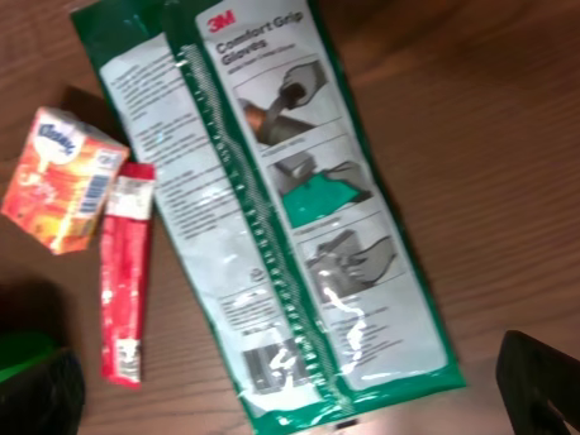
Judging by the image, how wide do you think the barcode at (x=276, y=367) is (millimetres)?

approximately 35 millimetres

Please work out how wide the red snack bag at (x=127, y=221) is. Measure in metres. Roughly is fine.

approximately 0.03 metres

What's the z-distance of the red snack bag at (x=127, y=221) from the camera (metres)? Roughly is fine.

approximately 0.25 metres

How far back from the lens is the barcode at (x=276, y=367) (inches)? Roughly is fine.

approximately 10 inches

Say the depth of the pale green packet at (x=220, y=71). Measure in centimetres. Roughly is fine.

approximately 23 centimetres

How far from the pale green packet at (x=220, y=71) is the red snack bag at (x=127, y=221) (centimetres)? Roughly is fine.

approximately 11 centimetres

